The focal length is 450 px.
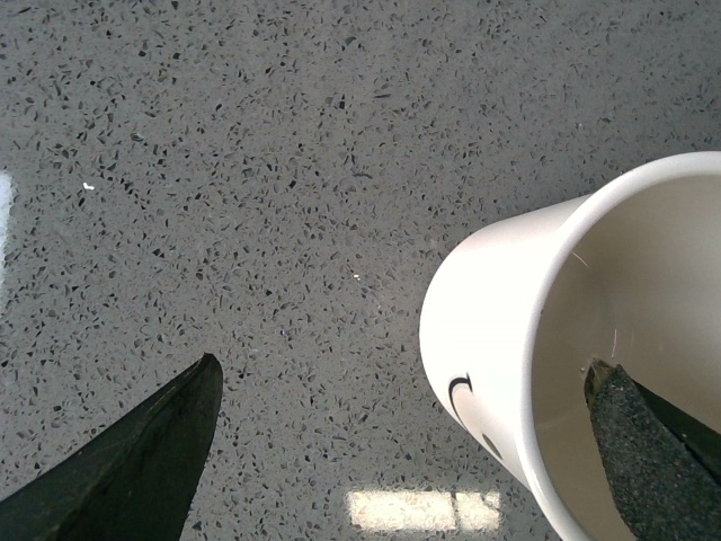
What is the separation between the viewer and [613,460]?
0.295 feet

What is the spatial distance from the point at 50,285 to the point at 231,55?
0.103 meters

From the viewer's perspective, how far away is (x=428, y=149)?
0.172 meters

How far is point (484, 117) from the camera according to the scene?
0.176 m

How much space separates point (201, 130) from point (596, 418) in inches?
5.94

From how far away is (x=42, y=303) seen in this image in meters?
0.153

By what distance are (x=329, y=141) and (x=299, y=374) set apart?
87 mm

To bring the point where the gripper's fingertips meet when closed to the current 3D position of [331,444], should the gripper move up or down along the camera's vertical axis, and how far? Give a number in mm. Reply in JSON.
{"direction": "down", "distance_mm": 41}

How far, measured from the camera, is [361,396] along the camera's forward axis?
0.554 feet

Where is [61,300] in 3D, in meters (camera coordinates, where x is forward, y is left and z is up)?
(0.154, 0.103, -0.008)

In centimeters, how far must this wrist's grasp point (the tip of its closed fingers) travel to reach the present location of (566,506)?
4.1

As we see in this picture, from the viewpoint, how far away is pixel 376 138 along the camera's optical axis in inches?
6.68

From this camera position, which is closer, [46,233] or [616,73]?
[46,233]

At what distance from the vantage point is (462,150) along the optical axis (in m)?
0.174

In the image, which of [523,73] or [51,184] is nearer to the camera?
[51,184]

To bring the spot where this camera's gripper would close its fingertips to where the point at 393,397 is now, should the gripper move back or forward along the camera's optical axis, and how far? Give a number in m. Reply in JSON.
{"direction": "forward", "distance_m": 0.069}

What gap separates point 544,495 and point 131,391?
0.137 metres

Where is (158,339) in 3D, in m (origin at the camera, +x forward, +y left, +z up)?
(0.158, 0.071, -0.022)

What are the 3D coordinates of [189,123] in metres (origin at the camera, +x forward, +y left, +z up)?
(0.160, 0.061, 0.055)

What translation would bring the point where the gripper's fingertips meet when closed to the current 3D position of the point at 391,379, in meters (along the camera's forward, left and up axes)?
(0.069, -0.003, -0.017)

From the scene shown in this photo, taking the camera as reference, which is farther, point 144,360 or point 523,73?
point 523,73

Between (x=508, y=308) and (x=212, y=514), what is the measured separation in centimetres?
13.6

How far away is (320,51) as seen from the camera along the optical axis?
167 mm

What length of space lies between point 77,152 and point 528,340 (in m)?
0.158

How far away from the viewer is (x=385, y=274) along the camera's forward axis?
0.170m
